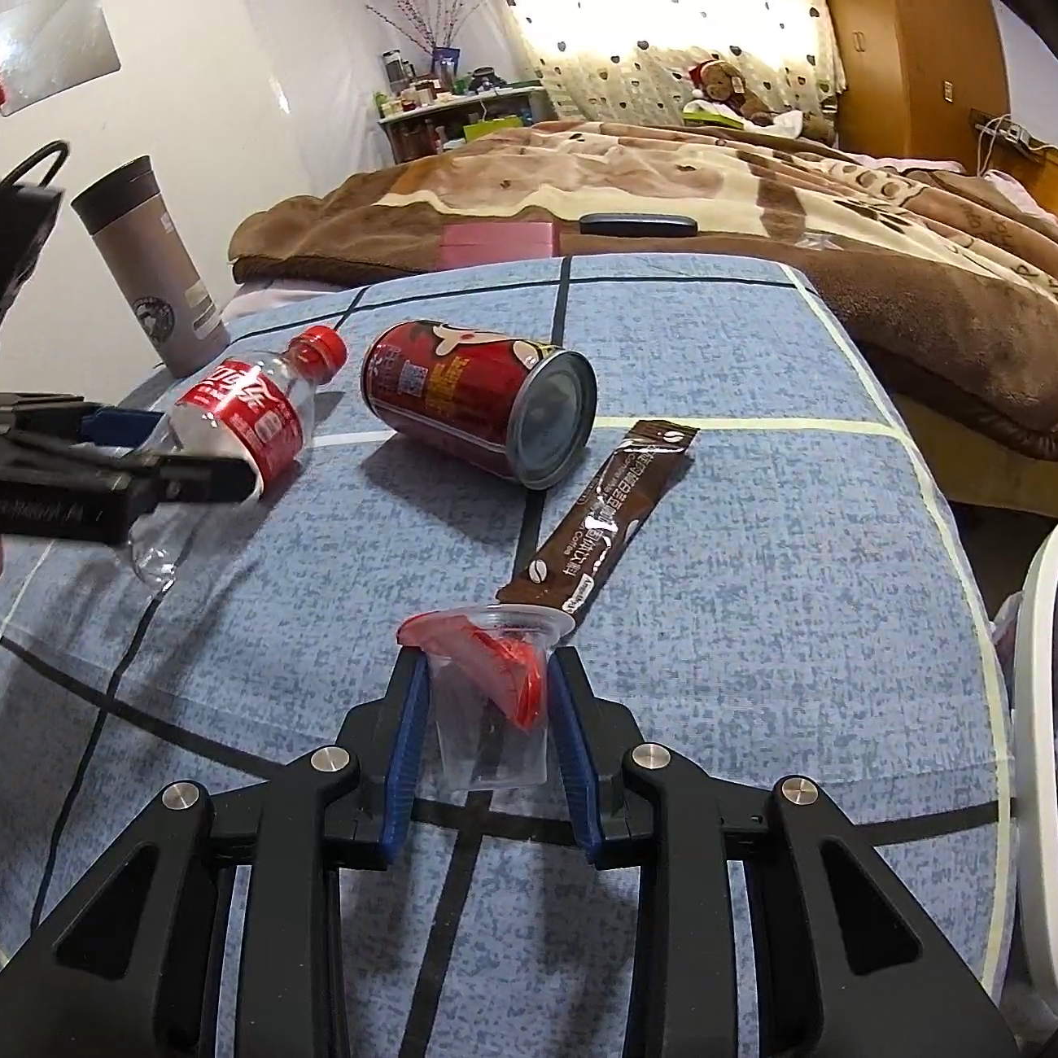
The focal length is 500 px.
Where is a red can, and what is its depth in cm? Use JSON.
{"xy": [469, 399], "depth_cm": 16.0}
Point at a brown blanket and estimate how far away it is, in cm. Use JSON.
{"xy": [738, 188], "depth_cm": 56.3}
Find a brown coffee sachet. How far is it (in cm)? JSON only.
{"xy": [606, 522], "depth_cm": 15.8}
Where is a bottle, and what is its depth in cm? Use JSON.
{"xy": [233, 424], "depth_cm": 18.7}
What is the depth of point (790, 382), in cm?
18.6
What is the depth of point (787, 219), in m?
0.48
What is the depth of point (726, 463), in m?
0.17
